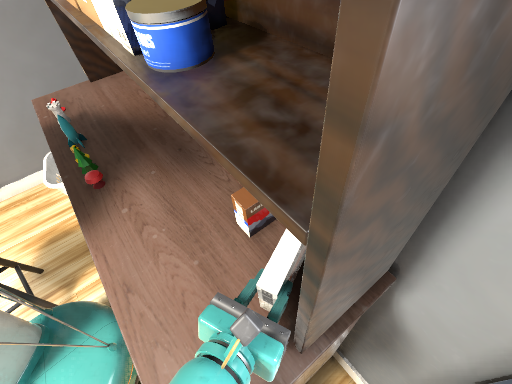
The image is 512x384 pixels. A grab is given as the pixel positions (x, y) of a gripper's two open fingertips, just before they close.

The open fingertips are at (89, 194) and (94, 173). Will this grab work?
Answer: Yes

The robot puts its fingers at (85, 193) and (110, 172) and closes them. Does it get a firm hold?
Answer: Yes

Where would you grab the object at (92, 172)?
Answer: [[84, 189], [109, 175]]

